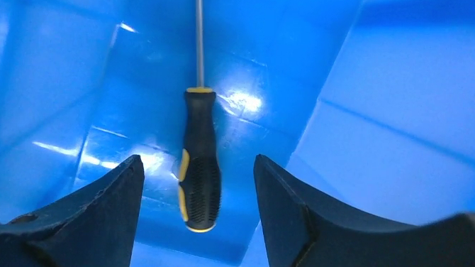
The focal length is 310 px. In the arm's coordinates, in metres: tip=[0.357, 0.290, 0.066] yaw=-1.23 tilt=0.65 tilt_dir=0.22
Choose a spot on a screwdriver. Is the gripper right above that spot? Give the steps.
Screwdriver: at (198, 190)
Going straight down, the gripper lands at: (196, 145)
Error right in the image ≈ 0.001 m
Error up in the image ≈ -0.024 m
Image right, in the arm's axes = (cos(yaw), sin(yaw)) = (cos(-1.23), sin(-1.23)) = (0.334, -0.942)
Image up, in the arm's axes = (-sin(yaw), cos(yaw)) = (0.942, 0.334)
Move = error right × image right + error up × image up = 0.001 × (0.334, -0.942) + (-0.024) × (0.942, 0.334) = (-0.022, -0.009) m
New position = tip + move = (0.357, 0.290) + (-0.022, -0.009) = (0.335, 0.281) m
Length of the move = √((-0.022)² + (-0.009)²) = 0.024 m
Lined up (within 0.02 m)? 0.024 ≥ 0.02, so no
